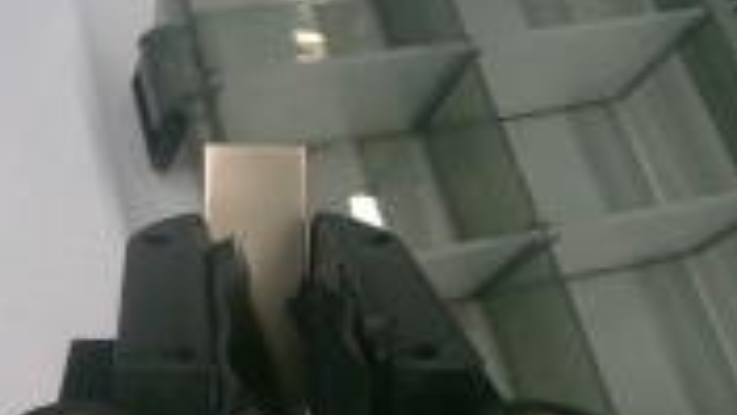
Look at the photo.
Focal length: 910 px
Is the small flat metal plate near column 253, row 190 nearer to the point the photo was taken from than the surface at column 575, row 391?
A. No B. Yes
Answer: B. Yes
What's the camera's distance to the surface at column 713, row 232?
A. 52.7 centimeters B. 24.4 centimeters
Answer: B. 24.4 centimeters
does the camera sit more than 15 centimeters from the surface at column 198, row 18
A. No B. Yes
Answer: B. Yes
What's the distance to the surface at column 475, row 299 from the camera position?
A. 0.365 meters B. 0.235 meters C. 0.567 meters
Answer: B. 0.235 meters
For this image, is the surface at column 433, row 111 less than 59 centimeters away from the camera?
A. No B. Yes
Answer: B. Yes
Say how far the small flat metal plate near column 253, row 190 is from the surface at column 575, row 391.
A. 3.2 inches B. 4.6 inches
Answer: B. 4.6 inches
